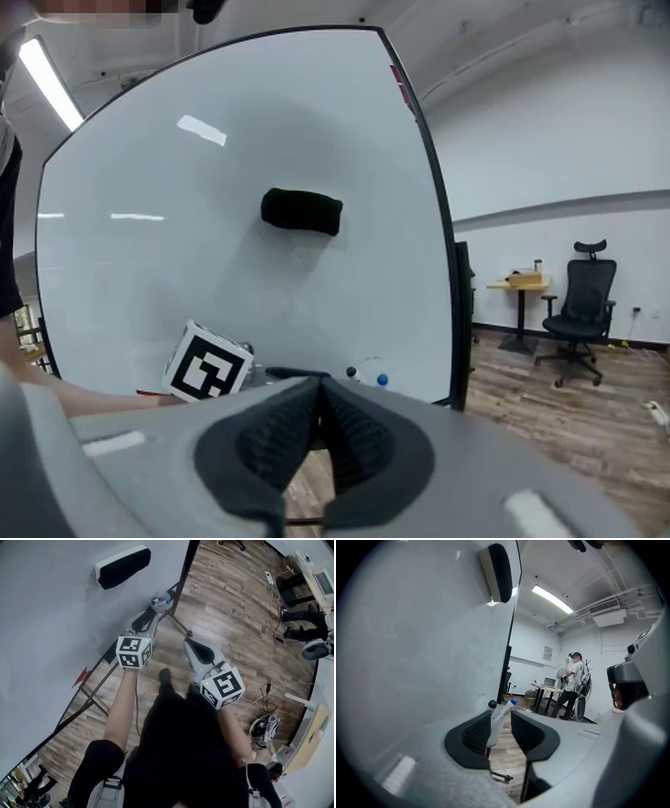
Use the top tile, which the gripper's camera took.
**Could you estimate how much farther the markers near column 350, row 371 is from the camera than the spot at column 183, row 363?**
The markers near column 350, row 371 sits 14.4 cm further back.

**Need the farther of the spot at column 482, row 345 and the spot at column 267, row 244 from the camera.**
the spot at column 482, row 345

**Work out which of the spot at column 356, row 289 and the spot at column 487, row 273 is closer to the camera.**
the spot at column 356, row 289

